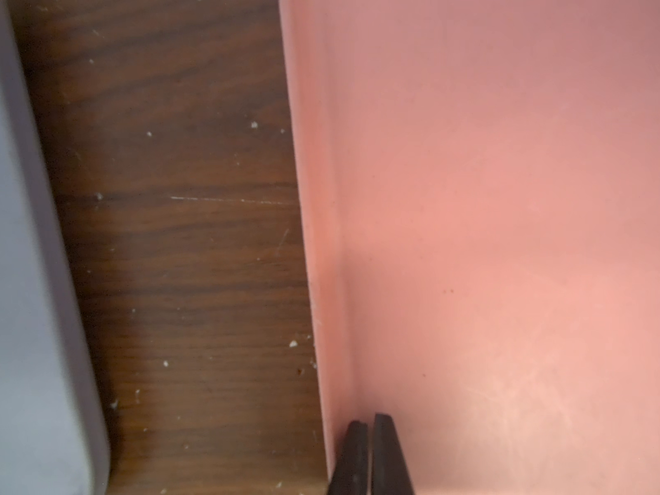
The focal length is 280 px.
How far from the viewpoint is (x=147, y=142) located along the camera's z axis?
4.18 inches

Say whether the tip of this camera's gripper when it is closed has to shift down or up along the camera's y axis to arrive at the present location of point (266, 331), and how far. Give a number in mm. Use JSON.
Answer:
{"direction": "up", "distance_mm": 26}

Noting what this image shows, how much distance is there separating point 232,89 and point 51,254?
0.083m

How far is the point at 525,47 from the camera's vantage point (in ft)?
0.267

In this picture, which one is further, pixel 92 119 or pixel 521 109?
pixel 92 119

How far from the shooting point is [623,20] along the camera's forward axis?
76mm

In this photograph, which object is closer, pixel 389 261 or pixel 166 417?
pixel 389 261

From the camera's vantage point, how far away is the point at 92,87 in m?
0.109

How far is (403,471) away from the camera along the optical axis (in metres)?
0.064

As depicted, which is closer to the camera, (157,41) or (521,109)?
(521,109)

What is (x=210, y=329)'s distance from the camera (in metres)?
0.106

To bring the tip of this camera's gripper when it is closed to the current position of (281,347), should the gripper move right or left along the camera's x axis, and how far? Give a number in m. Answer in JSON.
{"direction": "left", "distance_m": 0.026}

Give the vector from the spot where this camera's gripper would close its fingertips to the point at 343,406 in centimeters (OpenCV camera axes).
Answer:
(-0.4, -0.2, 0.3)

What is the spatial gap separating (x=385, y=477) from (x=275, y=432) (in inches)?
2.14

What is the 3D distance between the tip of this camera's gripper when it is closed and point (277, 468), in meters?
0.039

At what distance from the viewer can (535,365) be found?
85 millimetres

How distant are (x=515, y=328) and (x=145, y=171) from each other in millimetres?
138

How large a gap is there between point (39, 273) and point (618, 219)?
0.193 m

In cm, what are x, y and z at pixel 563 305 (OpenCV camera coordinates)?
(7.6, 1.8, 8.3)

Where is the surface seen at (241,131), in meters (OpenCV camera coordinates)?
(-0.030, -0.037, 0.100)

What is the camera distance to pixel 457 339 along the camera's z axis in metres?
0.089

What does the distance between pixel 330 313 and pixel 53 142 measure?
0.117 meters

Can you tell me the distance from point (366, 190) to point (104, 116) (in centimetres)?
9.7

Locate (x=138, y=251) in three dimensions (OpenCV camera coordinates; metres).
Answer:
(-0.070, 0.002, 0.109)

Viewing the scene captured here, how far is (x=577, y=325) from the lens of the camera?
0.083m
